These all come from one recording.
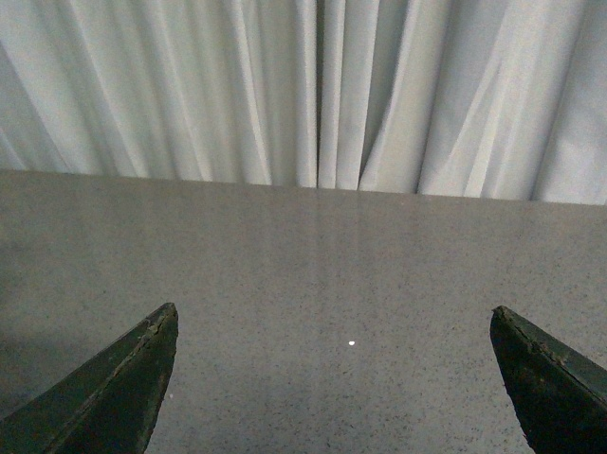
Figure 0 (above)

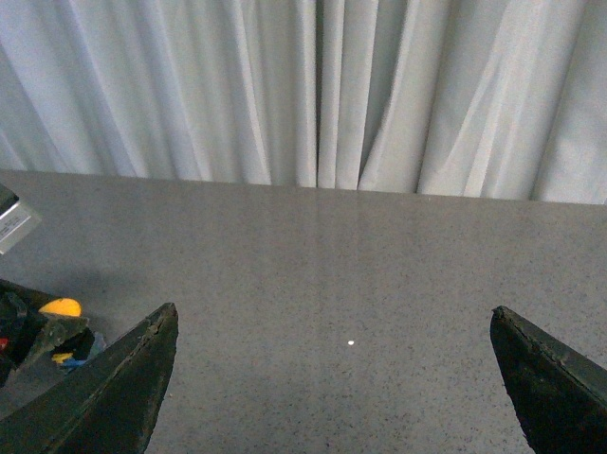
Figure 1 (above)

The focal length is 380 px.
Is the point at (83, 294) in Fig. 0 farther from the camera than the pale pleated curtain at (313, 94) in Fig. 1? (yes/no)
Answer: No
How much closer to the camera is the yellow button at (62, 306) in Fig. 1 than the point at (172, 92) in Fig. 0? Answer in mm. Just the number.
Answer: 303
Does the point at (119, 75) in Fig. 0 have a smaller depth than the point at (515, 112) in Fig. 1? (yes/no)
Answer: No
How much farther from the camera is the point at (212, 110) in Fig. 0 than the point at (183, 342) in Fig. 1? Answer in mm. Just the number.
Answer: 275
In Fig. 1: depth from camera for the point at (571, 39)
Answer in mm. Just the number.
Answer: 505
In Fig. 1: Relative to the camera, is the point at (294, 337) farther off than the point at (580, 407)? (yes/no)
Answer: Yes
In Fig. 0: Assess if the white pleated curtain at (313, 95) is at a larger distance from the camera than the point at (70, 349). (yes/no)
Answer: Yes
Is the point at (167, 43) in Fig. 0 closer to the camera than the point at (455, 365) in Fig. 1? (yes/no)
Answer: No
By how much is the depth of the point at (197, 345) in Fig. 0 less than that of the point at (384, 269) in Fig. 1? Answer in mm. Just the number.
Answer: 101
